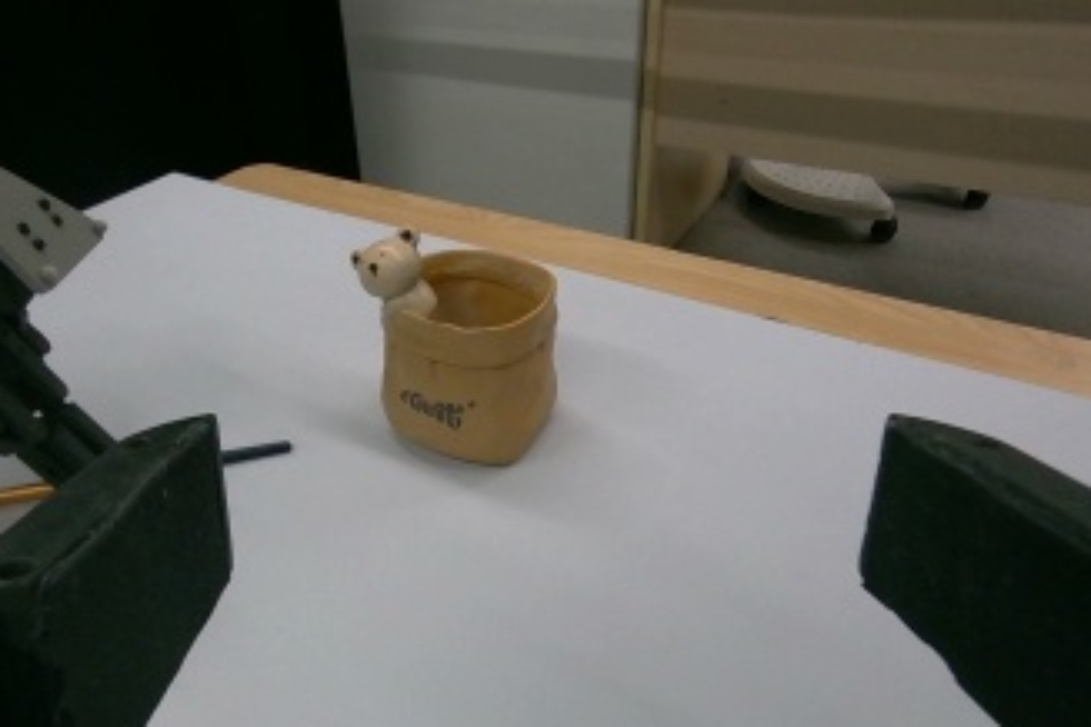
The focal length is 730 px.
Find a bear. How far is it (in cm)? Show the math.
Location: (388, 258)
Opposite edges: (382, 242), (414, 312)
Apparent span = sqrt((414 - 382)^2 + (312 - 242)^2) = 77 px
Real span: about 3.1 cm
Depth = focal length * real span / apparent span = 730 * 3.1 / 77 = 29.4 cm
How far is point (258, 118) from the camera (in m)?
1.514
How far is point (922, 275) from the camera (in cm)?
162.3
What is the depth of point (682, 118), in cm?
143.8
